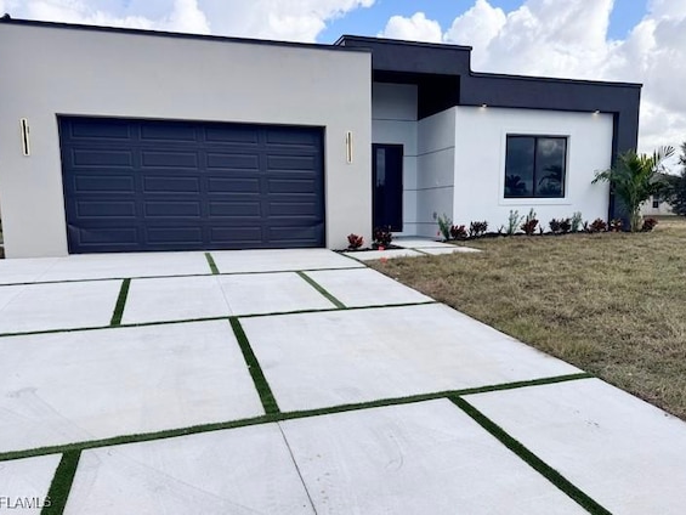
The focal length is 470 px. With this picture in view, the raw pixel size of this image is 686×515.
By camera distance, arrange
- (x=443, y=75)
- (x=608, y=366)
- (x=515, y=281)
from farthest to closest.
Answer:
(x=443, y=75) → (x=515, y=281) → (x=608, y=366)

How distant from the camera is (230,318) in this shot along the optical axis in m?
4.25

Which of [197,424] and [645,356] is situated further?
[645,356]

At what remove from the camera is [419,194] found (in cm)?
1172

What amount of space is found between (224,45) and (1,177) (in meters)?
4.25

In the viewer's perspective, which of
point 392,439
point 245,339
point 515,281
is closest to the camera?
point 392,439

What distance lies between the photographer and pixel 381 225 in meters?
11.5

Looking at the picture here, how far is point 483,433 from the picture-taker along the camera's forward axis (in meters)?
2.28

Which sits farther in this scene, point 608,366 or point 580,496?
point 608,366

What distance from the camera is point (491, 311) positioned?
447 cm

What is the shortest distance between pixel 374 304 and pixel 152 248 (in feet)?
17.5

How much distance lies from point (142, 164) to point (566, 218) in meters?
9.42

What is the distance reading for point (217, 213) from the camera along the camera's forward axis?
346 inches

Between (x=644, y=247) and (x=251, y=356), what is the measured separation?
8304mm

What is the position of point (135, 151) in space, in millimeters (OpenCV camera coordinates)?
(-3647, -1868, 8381)

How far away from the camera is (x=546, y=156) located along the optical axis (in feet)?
36.2

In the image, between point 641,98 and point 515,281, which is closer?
point 515,281

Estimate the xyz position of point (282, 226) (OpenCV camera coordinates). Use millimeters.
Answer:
(-1171, -599, 9121)

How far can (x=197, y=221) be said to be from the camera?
8.72 meters

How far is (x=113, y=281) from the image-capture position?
586cm

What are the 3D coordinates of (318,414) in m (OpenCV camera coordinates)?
(-0.13, 0.83, 2.47)

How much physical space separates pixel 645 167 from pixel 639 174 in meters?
0.20

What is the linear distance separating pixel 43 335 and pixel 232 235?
5263mm
